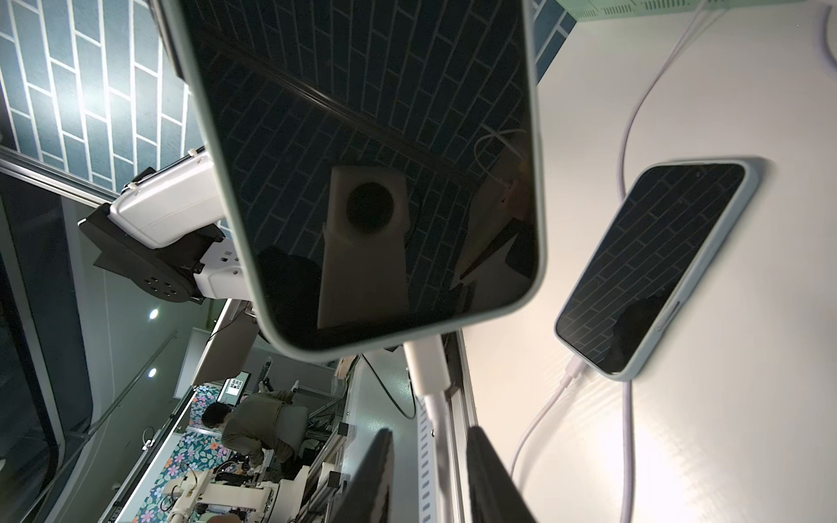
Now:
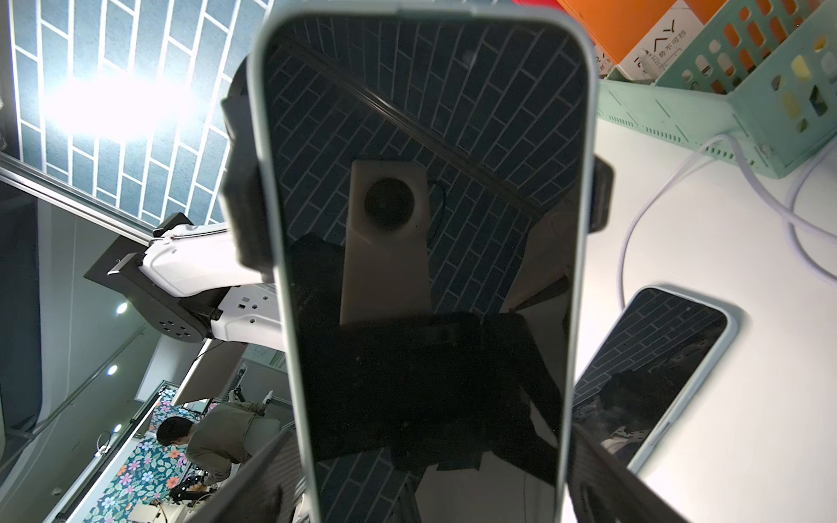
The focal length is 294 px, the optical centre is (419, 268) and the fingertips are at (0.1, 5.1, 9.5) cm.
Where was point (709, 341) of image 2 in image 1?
[722, 207]
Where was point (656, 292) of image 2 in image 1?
[659, 173]
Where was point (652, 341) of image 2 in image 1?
[653, 237]
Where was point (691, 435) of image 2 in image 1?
[704, 311]
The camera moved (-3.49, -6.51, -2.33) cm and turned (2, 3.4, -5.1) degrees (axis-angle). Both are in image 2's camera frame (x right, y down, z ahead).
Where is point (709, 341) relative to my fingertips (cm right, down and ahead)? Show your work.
In image 1: (722, 207)
Lens distortion: small
Corrected for the turn = (722, 207) rotated by (-2, -3.4, 5.1) degrees = (690, 245)
Disparity in y = 245 - 341 = -96 px
Pixels from centre = 245 - 268 = -23 px
Depth = (focal length * move down - pixels from centre * move ahead) / disparity = (294 * (-6.51) - (-23) * (-2.33)) / (-96) = (-1913.94 - 53.59) / (-96) = -1967.53 / (-96) = 20.5 cm
Right of the camera ~ 20.3 cm
Down from the camera ~ 4.7 cm
Offset = (right, down, depth) - fingertips = (20.3, 4.7, 20.5) - (0.1, 5.1, 9.5) = (20.2, -0.4, 11.0) cm
Would closing now pinch that exact spot? no
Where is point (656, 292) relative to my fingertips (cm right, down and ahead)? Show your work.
In image 1: (659, 173)
Lens distortion: small, but non-square pixels can throw off triangulation
Depth by eye ~ 26.0 cm
Right of the camera = (x - centre x) * depth / focal length = (656 - 419) * 26.0 / 294 = 21.0 cm
Down from the camera = (y - centre y) * depth / focal length = (292 - 268) * 26.0 / 294 = 2.1 cm
Offset = (right, down, depth) - fingertips = (21.0, 2.1, 26.0) - (0.1, 5.1, 9.5) = (20.9, -3.0, 16.5) cm
Would closing now pinch that exact spot? no
